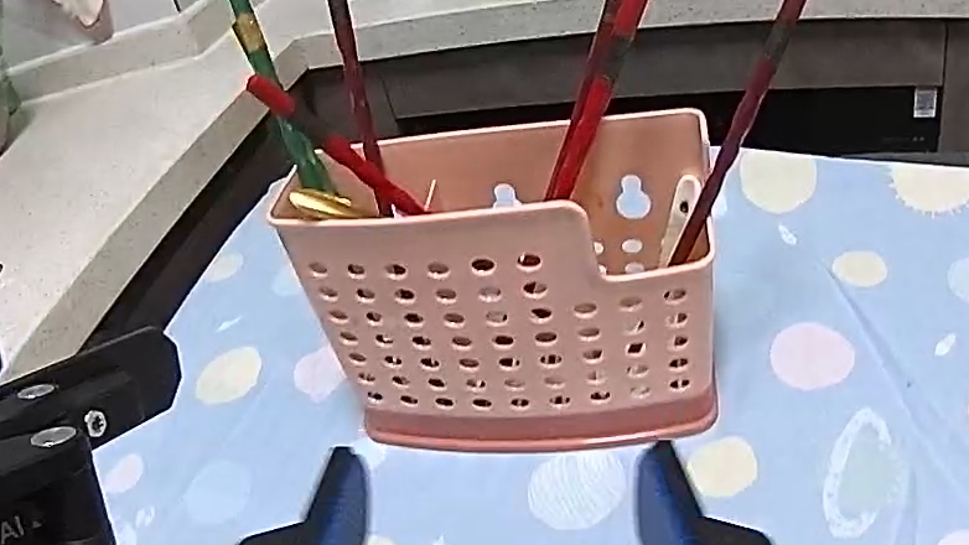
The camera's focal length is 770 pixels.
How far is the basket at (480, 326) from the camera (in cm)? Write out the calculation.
Physical size ≈ 17.6 cm
Edge pixels: (315, 310), (711, 271)
Size in the image = sqrt((711 - 315)^2 + (310 - 271)^2) = 398 px
Distance = focal length * physical size / size in the image = 770 * 17.6 / 398 = 34.1 cm
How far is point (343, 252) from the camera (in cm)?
31.5
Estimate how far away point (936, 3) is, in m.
0.61
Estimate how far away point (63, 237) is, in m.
0.55
